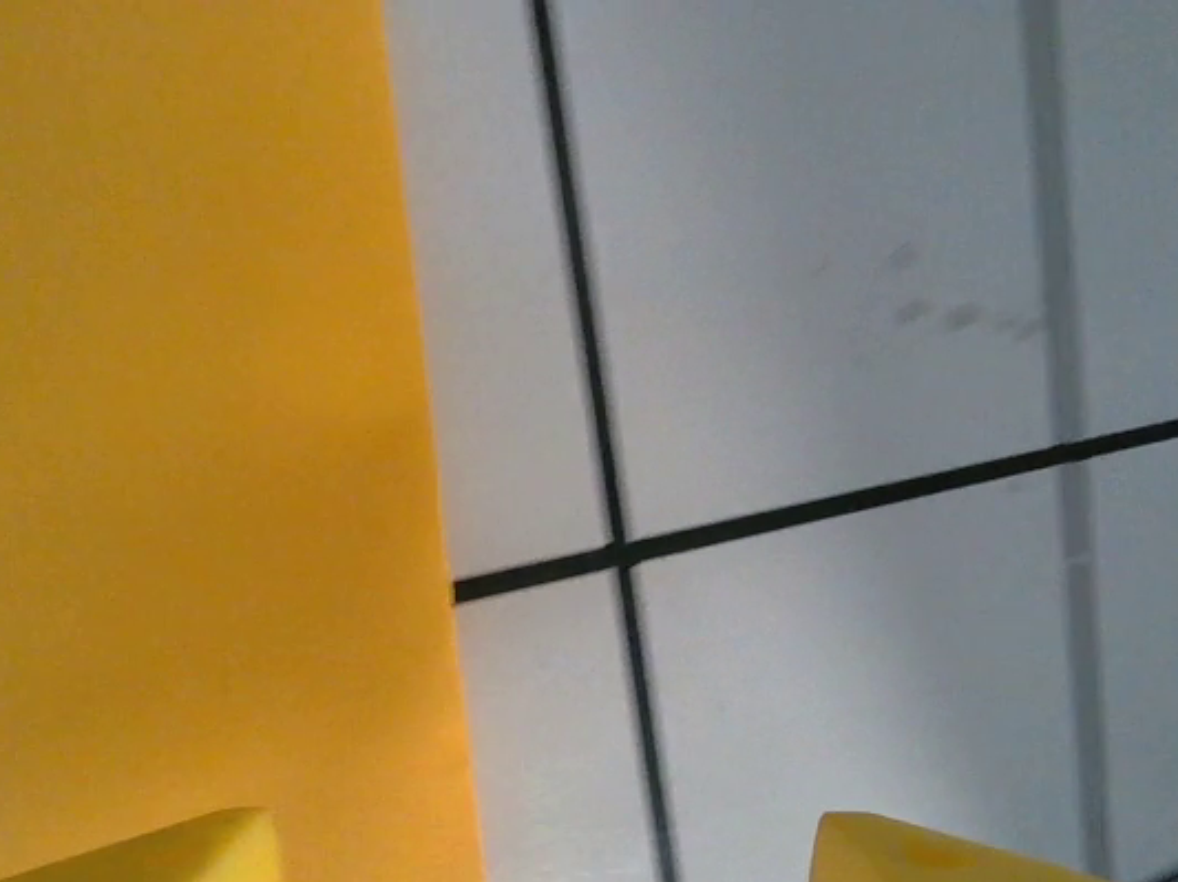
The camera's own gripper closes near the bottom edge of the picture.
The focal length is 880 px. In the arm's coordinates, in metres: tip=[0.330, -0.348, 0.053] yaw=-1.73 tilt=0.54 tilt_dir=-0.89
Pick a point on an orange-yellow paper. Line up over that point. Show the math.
Orange-yellow paper: at (140, 573)
Where the gripper would land: (438, 741)
Error right in the picture ≈ -0.042 m
Error up in the picture ≈ 0.028 m
Picture right, in the arm's axes = (cos(yaw), sin(yaw)) = (cos(-1.73), sin(-1.73)) = (-0.159, -0.987)
Picture up, in the arm's axes = (-sin(yaw), cos(yaw)) = (0.987, -0.159)
Move = error right × picture right + error up × picture up = -0.042 × (-0.159, -0.987) + 0.028 × (0.987, -0.159) = (0.034, 0.037) m
New position = tip + move = (0.330, -0.348) + (0.034, 0.037) = (0.364, -0.311) m
Distance to move = √(0.034² + 0.037²) = 0.050 m
Lined up already (within 0.02 m)? 0.050 ≥ 0.02, so no
